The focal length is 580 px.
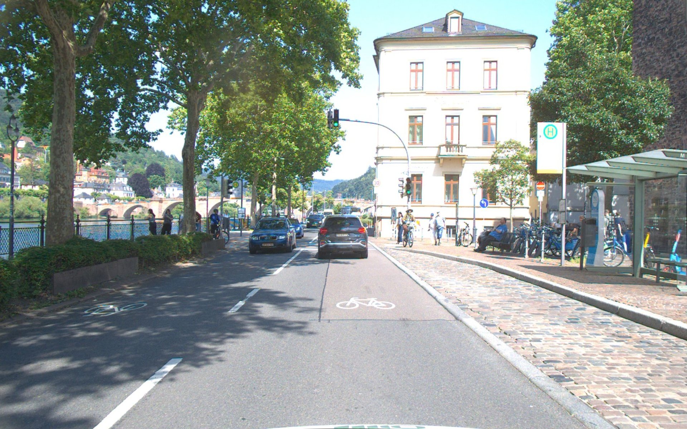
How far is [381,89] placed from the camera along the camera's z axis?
1704 inches

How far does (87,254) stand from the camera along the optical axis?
1253 cm

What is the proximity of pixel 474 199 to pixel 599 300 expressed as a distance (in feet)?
109

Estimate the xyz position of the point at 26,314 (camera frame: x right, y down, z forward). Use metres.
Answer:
(-5.38, 1.64, 9.65)

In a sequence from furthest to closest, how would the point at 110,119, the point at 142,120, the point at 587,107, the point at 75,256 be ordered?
the point at 110,119, the point at 142,120, the point at 587,107, the point at 75,256

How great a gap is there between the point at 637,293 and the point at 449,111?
33.8 meters

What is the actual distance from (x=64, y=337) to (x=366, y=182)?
1404 inches

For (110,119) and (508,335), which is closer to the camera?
(508,335)

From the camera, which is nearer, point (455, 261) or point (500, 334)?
point (500, 334)

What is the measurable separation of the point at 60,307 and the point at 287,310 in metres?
4.32

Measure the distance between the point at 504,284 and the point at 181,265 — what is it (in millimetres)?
10810

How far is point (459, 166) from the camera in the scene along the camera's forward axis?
139 feet

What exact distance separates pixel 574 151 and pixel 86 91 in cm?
1794

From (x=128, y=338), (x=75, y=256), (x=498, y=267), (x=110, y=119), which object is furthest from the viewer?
(x=110, y=119)

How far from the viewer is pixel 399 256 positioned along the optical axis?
20234mm

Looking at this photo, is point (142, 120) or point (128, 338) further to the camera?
point (142, 120)

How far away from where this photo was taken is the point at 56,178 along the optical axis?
1305 cm

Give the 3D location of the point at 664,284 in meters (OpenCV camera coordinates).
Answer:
(6.30, 1.40, 11.54)

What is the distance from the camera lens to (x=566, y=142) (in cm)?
1714

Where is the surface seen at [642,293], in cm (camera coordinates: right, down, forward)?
(496, 133, 976)

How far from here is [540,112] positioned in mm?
17771

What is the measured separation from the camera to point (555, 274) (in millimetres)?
13144

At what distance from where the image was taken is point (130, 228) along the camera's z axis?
86.5 feet
